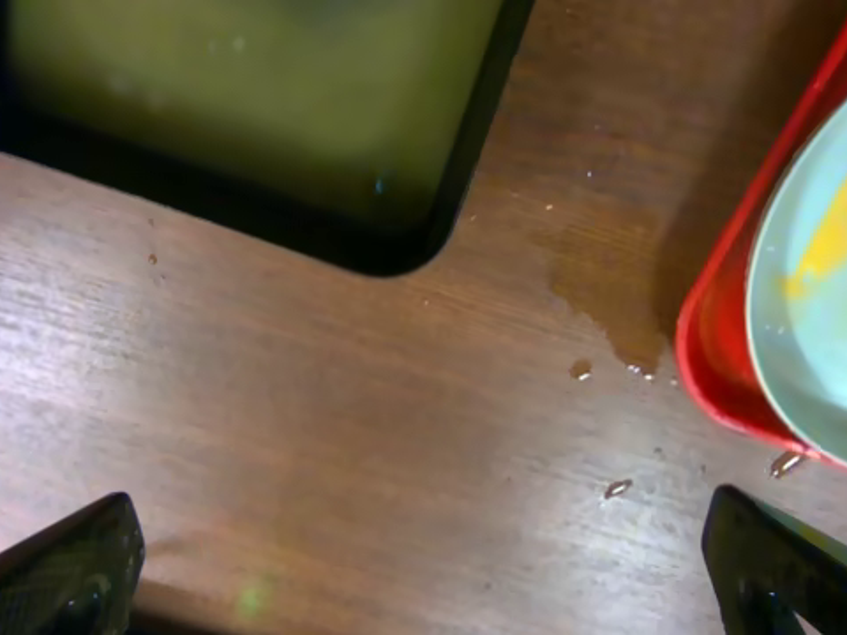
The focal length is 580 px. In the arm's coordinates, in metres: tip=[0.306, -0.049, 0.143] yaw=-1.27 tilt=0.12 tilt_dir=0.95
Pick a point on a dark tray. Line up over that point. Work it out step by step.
Dark tray: pixel (232, 106)
Where the gripper would land: (452, 270)
Error right in the picture ~ -0.085 m
Error up in the picture ~ 0.063 m
Picture right, in the arm's axes = (cos(yaw), sin(yaw)) = (cos(-1.27), sin(-1.27)) = (0.296, -0.955)
Picture up, in the arm's axes = (-sin(yaw), cos(yaw)) = (0.955, 0.296)
Move = error right * picture right + error up * picture up = -0.085 * (0.296, -0.955) + 0.063 * (0.955, 0.296) = (0.035, 0.100) m
Goal = tip + move = (0.306, -0.049) + (0.035, 0.100) = (0.341, 0.051) m
Distance to move = sqrt(0.035**2 + 0.100**2) = 0.106 m
Lined up before the move (within 0.02 m)? 0.106 >= 0.02, so no
